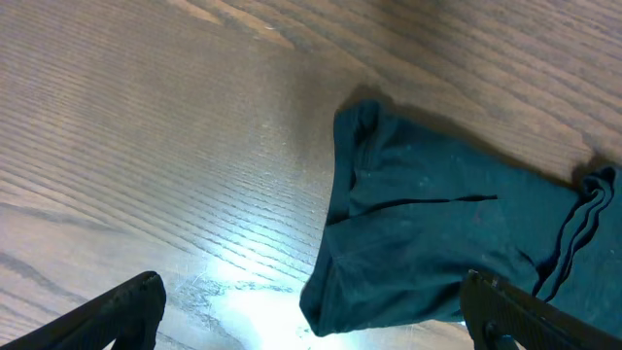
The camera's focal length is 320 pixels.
How far forward is the black garment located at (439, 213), measured from the fingertips along where the gripper points in inches?
=> 5.4 in
Figure out whether the black garment lies left or right of the hand.
=> right
